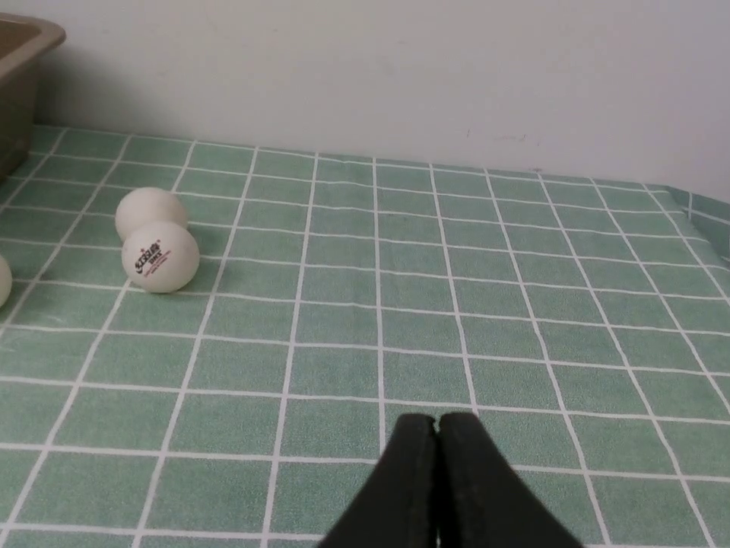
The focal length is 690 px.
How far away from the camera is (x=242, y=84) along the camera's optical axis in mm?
543

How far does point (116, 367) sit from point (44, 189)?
19.4cm

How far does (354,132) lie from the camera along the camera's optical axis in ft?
1.852

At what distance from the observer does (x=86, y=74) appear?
541 mm

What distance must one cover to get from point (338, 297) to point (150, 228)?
0.358 feet

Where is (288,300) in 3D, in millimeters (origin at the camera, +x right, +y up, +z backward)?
(-44, -15, -401)

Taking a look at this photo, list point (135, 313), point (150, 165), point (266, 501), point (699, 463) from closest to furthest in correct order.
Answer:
point (266, 501), point (699, 463), point (135, 313), point (150, 165)

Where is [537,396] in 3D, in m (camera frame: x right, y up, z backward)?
(0.089, -0.064, -0.351)

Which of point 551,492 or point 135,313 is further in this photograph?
point 135,313

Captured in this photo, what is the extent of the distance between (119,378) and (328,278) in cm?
13.6

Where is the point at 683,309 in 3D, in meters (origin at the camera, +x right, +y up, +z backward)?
(0.205, -0.023, -0.432)

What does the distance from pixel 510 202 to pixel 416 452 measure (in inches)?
18.01

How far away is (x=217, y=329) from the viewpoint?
0.373 metres

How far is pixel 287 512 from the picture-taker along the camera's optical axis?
11.06 inches

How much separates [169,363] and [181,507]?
0.285 ft

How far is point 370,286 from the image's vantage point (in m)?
0.419

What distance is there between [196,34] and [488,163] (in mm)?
248

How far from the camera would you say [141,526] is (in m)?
0.272

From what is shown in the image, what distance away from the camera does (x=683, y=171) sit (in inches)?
22.75

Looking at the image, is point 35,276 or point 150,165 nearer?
point 35,276

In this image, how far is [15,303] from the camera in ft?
1.233

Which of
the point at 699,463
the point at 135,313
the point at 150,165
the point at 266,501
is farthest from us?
the point at 150,165

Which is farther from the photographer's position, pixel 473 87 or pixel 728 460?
pixel 473 87
